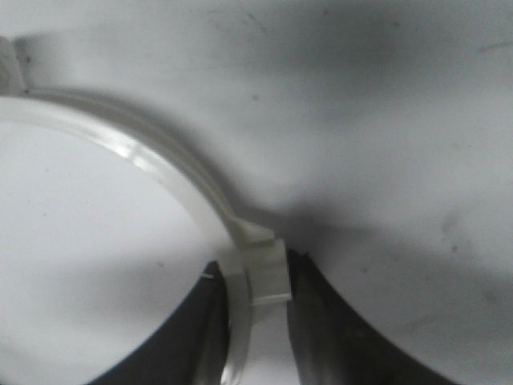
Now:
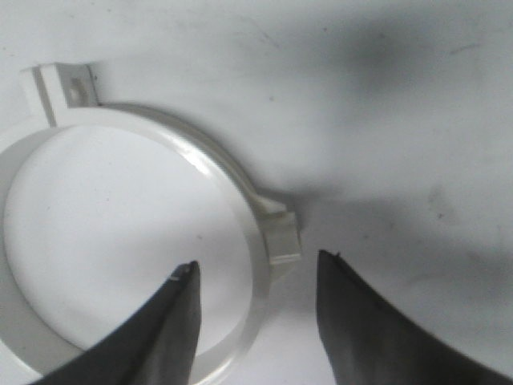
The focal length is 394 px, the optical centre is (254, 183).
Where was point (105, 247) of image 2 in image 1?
[40, 274]
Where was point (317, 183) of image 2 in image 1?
[307, 203]
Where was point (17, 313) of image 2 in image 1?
out of view
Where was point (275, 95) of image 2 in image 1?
[260, 93]
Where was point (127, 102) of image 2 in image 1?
[70, 93]
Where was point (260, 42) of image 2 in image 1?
[242, 24]
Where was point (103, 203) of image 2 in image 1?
[37, 219]
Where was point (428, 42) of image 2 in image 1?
[453, 35]
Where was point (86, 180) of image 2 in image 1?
[17, 190]
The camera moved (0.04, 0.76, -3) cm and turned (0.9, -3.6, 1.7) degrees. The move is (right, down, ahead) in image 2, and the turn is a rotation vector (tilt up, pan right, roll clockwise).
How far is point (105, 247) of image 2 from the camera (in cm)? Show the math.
In image 1: (40, 274)
Lens distortion: small
Corrected for the turn = (40, 274) rotated by (-0.9, 3.6, -1.7) degrees = (73, 283)
Shift in y = 283 - 247 = 36 px
Pixels from centre = 283 - 183 = 100 px
Depth = (focal length × move down - pixels from centre × move ahead) / shift = (394 × 0.76 - 100 × (-3)) / 36 = (299.44 - (-300)) / 36 = 599.44 / 36 = 16.7 cm
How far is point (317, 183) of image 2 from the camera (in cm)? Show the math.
In image 1: (307, 203)
Lens distortion: small
Corrected for the turn = (307, 203) rotated by (-0.9, 3.6, -1.7) degrees = (333, 207)
Shift in y = 207 - 183 = 24 px
Pixels from centre = 207 - 183 = 24 px
Depth = (focal length × move down - pixels from centre × move ahead) / shift = (394 × 0.76 - 24 × (-3)) / 24 = (299.44 - (-72)) / 24 = 371.44 / 24 = 15.5 cm
